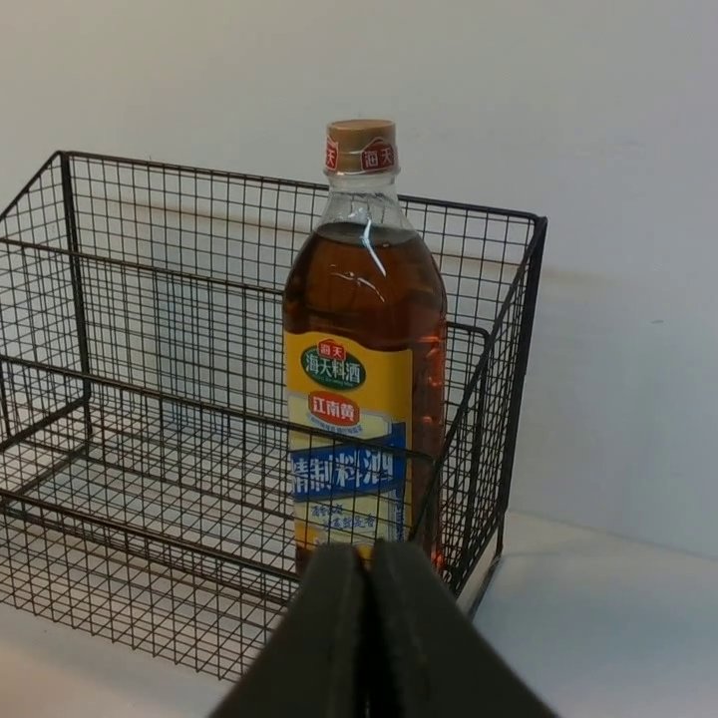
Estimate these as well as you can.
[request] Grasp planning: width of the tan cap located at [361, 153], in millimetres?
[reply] Something like 33 millimetres.
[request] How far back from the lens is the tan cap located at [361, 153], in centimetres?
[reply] Estimated at 43.0 centimetres.
